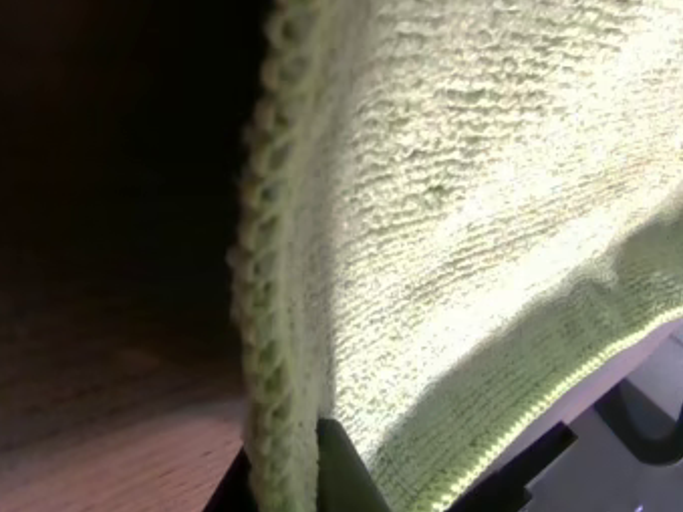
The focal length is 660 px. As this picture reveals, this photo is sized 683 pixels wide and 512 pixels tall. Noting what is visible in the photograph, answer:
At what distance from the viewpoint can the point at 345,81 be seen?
62 millimetres

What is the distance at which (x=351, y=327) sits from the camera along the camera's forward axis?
0.10 meters

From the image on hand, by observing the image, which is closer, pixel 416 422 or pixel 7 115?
pixel 7 115

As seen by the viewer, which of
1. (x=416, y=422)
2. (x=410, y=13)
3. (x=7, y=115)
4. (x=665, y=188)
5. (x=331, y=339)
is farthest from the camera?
(x=665, y=188)

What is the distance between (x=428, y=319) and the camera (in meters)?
0.12

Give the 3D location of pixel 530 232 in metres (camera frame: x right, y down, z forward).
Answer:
(0.037, -0.005, 0.132)

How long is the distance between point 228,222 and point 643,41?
80 millimetres

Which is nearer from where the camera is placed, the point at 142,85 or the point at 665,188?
the point at 142,85

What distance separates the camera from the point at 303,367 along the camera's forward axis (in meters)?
0.08

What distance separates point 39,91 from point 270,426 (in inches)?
1.75

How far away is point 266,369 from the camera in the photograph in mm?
75

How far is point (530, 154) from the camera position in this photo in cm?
10.5

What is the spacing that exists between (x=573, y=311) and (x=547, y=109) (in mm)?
88

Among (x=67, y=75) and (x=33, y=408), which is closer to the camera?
(x=67, y=75)

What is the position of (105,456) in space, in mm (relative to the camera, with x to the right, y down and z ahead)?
(-30, 25, 81)

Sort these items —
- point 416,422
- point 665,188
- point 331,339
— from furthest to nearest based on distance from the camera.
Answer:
point 665,188
point 416,422
point 331,339

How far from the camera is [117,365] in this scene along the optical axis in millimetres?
70

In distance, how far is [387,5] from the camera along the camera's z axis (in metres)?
0.06

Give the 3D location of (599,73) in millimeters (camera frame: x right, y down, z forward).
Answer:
(40, -28, 103)

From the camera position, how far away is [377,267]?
9.5 cm

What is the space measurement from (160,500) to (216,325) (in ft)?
0.14

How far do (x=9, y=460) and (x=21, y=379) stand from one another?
0.041 ft

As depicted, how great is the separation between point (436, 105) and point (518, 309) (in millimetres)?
87
